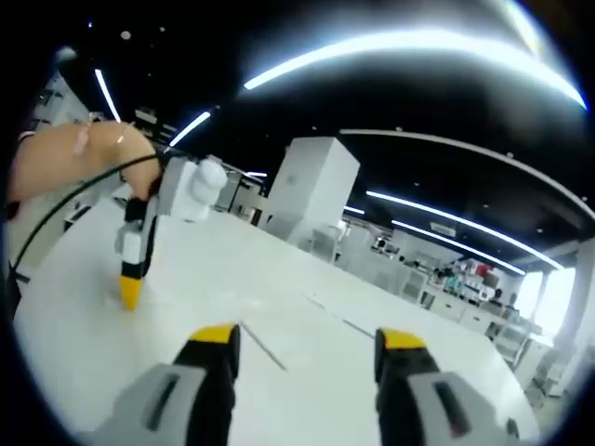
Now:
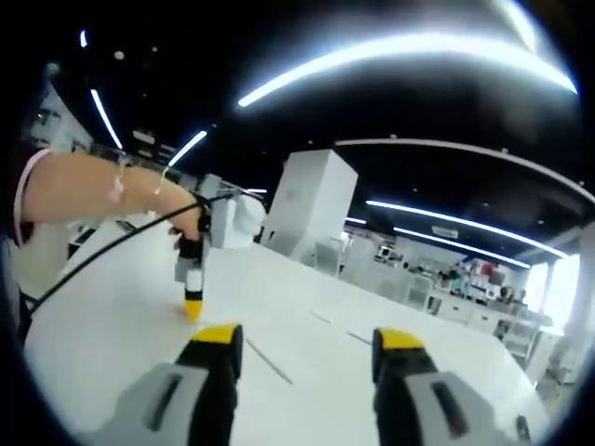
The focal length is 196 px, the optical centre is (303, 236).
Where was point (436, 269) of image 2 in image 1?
[431, 266]
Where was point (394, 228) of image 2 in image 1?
[392, 220]
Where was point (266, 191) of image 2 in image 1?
[266, 175]
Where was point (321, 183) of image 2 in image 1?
[322, 170]
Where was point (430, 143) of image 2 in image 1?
[435, 139]
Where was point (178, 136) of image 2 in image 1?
[180, 116]
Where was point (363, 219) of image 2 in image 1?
[362, 210]
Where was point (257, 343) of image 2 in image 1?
[253, 327]
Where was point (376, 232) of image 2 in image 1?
[374, 224]
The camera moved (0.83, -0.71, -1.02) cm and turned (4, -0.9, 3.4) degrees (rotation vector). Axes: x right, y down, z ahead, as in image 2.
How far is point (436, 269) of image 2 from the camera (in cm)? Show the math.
Match in image 1: (431, 266)
Lens distortion: too large to triangulate
Depth by eye ≈ 442.6 cm
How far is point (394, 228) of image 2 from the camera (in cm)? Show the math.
Match in image 1: (392, 220)
Lens distortion: too large to triangulate
Depth by eye ≈ 528.4 cm
